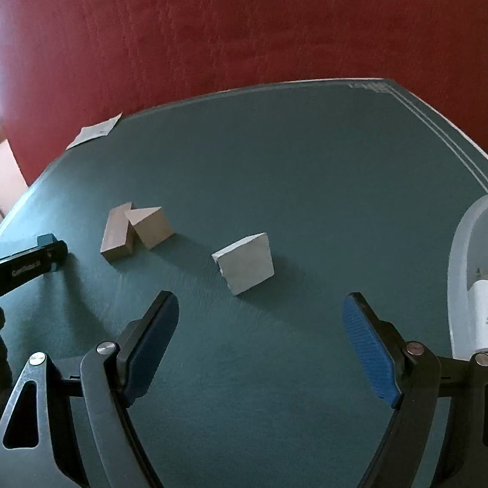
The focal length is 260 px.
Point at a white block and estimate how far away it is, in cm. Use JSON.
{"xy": [246, 262], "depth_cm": 14.4}
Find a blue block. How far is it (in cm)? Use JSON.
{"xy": [45, 239], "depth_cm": 19.8}
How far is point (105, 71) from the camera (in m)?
0.476
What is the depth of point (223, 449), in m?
0.095
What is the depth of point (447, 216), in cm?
17.6
